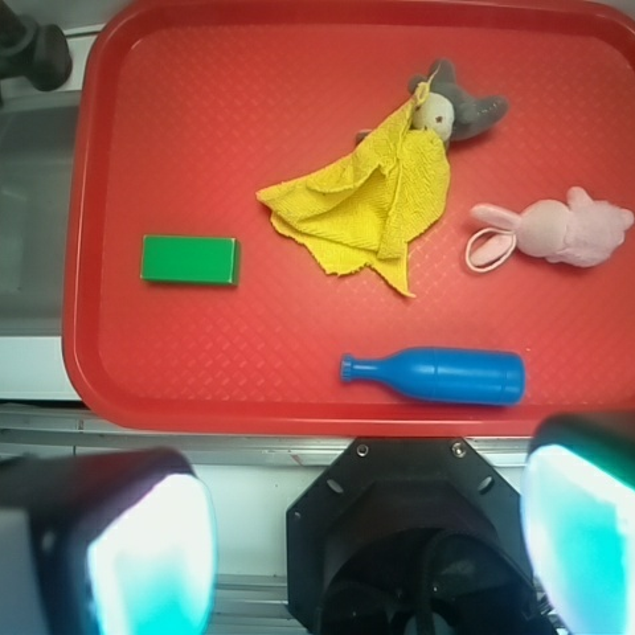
Query: If the green block at [189, 258] were slid straight toward the pink plush at [558, 228], would it move right or left across the image?
Result: right
Query: If a vertical line is drawn on the image halfway between the green block at [189, 258] and the blue bottle at [434, 376], is the blue bottle at [434, 376] to its right or left?
Result: right
Query: Would the pink plush at [558, 228] be on the left or right hand side of a person facing the camera head-on?
Result: left
